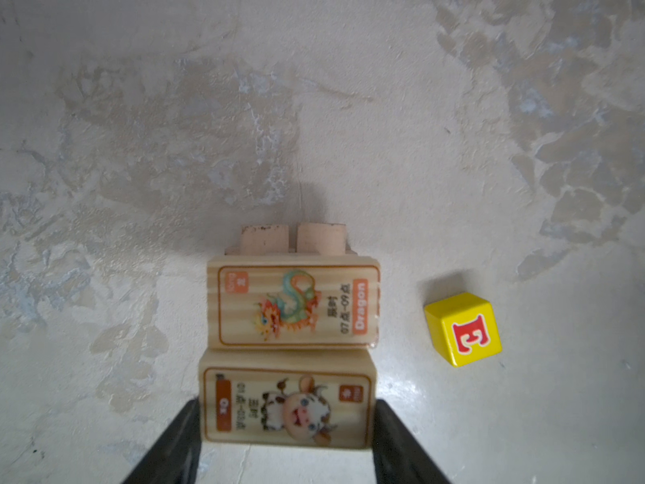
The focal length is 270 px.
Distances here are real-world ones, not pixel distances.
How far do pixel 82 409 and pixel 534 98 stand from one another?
0.33m

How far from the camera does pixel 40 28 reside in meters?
0.13

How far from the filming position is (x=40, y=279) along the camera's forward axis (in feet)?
0.48

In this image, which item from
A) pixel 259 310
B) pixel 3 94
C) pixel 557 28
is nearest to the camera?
pixel 259 310

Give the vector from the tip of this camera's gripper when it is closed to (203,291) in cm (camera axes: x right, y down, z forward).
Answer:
(-6.0, -2.0, 6.6)

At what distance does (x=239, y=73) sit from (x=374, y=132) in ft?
0.28

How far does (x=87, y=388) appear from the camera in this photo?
156mm

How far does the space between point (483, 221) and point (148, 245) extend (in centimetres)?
20.4

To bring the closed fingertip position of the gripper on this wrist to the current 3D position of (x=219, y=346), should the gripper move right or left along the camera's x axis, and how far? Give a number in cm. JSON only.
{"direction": "left", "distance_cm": 2.3}

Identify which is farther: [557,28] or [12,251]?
[557,28]

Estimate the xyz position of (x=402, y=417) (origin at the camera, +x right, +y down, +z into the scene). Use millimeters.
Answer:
(50, 104, 184)

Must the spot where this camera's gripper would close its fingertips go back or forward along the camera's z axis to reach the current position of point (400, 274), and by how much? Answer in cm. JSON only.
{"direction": "forward", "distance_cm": 8.1}

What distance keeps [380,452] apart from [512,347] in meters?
0.14

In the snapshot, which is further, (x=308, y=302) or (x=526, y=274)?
(x=526, y=274)

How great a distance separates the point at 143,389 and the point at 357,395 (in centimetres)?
14.7

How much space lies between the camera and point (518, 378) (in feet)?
0.63

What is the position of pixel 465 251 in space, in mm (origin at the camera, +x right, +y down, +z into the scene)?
(85, 5, 179)

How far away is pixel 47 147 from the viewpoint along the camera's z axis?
0.460 ft

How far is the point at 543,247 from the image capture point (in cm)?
18.5

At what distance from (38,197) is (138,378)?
4.74 inches

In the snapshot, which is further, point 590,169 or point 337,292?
point 590,169

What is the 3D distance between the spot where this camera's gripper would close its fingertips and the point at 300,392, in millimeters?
7

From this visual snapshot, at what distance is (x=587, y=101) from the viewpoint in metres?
0.18

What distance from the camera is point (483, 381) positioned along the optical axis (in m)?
0.19

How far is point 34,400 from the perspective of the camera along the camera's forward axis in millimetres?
153

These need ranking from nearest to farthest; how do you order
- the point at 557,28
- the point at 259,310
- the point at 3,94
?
the point at 259,310, the point at 3,94, the point at 557,28

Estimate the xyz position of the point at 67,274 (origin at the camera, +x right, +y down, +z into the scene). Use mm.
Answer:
(-157, 19, 148)
